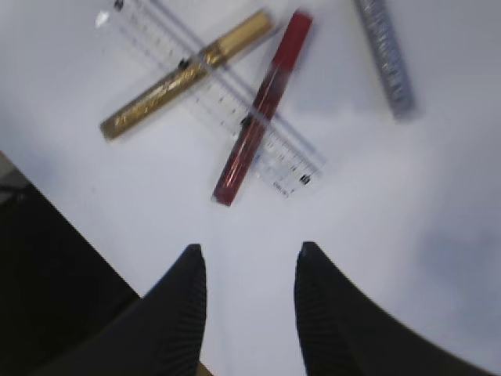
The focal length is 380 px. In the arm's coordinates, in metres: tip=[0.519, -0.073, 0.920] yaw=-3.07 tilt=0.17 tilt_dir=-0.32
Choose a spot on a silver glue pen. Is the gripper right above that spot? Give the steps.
Silver glue pen: at (385, 55)
Where the gripper would land: (277, 141)
Gap right in the image ≈ 0.059 m
Gap up in the image ≈ 0.052 m
Image right, in the arm's axes = (cos(yaw), sin(yaw)) = (cos(-3.07), sin(-3.07)) = (-0.997, -0.072)
Image up, in the arm's axes = (-sin(yaw), cos(yaw)) = (0.072, -0.997)
Move = gap right × image right + gap up × image up = 0.059 × (-0.997, -0.072) + 0.052 × (0.072, -0.997) = (-0.055, -0.056) m
Target = tip + move = (0.519, -0.073) + (-0.055, -0.056) = (0.464, -0.129) m
Distance to move = √((-0.055)² + (-0.056)²) = 0.078 m
Lined up (within 0.02 m)? 0.078 ≥ 0.02, so no
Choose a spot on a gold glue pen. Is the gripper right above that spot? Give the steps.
Gold glue pen: at (184, 74)
Where the gripper would land: (277, 141)
Gap right in the image ≈ -0.056 m
Gap up in the image ≈ 0.040 m
Image right, in the arm's axes = (cos(yaw), sin(yaw)) = (cos(-3.07), sin(-3.07)) = (-0.997, -0.072)
Image up, in the arm's axes = (-sin(yaw), cos(yaw)) = (0.072, -0.997)
Move = gap right × image right + gap up × image up = -0.056 × (-0.997, -0.072) + 0.040 × (0.072, -0.997) = (0.059, -0.036) m
Target = tip + move = (0.519, -0.073) + (0.059, -0.036) = (0.578, -0.109) m
Distance to move = √(0.059² + (-0.036)²) = 0.069 m
Lined up (within 0.02 m)? 0.069 ≥ 0.02, so no
